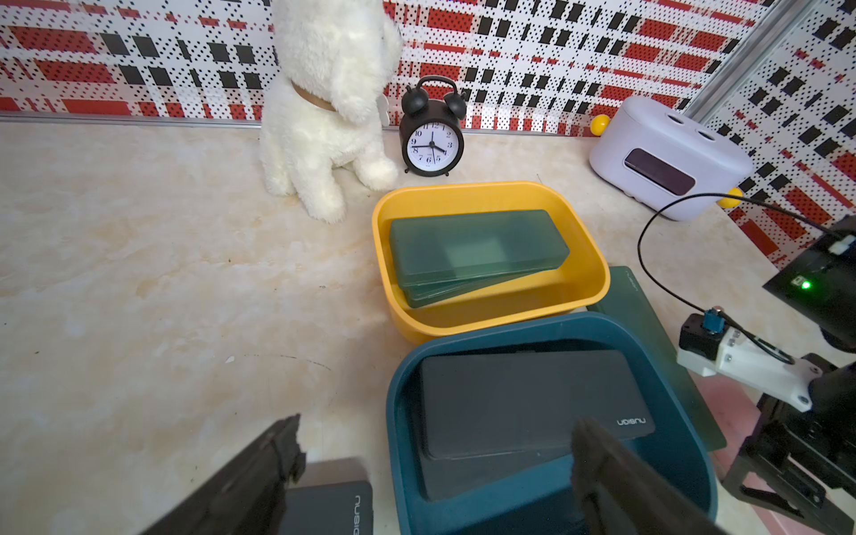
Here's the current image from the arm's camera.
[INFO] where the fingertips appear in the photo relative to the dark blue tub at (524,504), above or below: above
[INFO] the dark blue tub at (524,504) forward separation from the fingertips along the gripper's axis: 7.5 cm
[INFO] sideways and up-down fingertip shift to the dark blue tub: right: 7.5 cm and down: 18.9 cm
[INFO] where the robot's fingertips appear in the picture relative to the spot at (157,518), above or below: above
